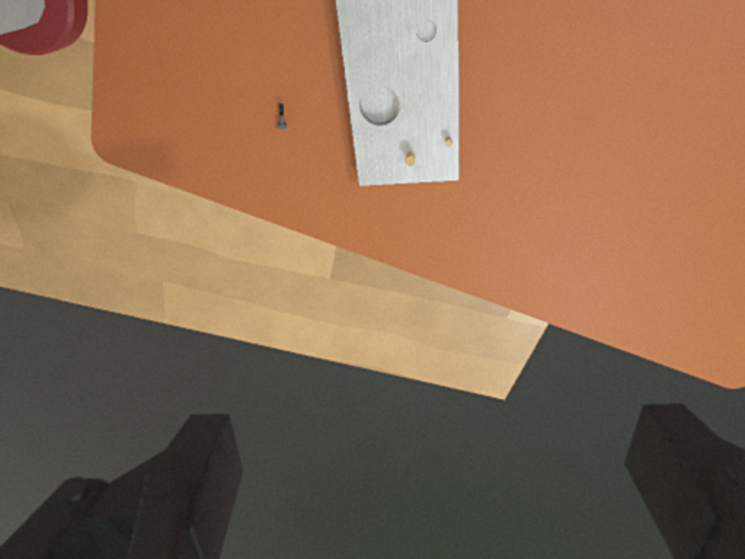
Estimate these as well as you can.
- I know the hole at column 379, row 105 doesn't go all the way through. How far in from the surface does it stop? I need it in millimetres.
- 8 mm.
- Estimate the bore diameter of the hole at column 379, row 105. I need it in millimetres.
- 31 mm.
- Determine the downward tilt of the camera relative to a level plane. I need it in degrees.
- 54°.
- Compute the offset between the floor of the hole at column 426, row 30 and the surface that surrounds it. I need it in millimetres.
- 3 mm.
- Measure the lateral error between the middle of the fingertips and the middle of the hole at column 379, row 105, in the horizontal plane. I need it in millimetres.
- 42 mm.
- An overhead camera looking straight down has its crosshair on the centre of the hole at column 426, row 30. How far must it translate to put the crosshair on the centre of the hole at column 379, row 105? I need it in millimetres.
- 61 mm.
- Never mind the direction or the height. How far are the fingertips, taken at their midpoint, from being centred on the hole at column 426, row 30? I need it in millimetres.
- 29 mm.
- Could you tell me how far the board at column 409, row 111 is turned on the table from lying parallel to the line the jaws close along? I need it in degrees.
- 86°.
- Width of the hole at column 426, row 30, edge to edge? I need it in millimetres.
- 14 mm.
